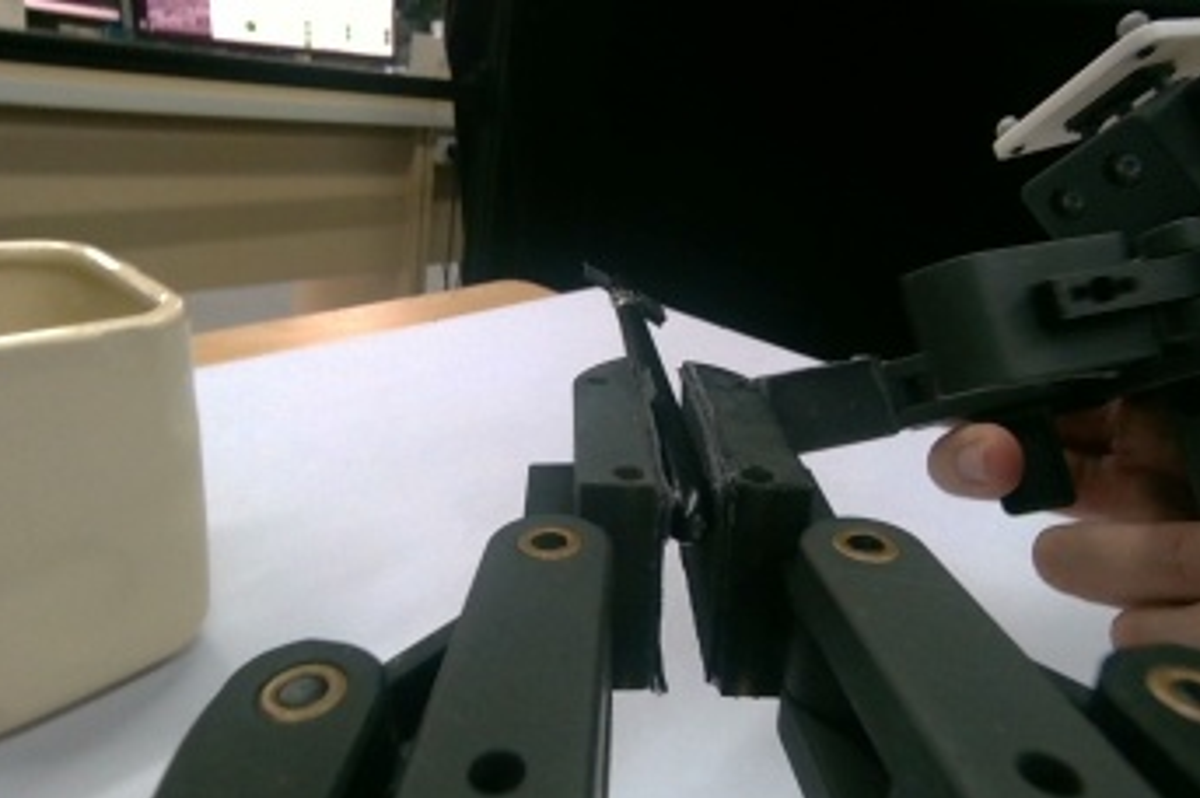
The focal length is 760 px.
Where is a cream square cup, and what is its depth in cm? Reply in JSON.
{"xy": [26, 519], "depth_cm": 17.4}
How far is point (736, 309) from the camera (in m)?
1.11
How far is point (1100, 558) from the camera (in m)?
0.18
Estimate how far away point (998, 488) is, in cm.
19.3
